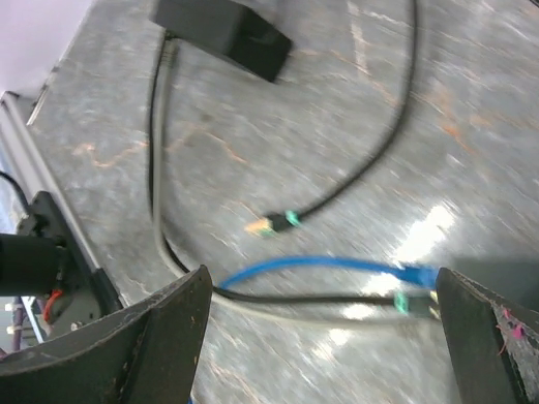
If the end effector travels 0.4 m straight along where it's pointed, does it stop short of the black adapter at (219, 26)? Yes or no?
No
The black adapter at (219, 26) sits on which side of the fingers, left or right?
Left
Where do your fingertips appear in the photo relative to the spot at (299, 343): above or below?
Above
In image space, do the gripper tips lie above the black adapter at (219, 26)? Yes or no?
No
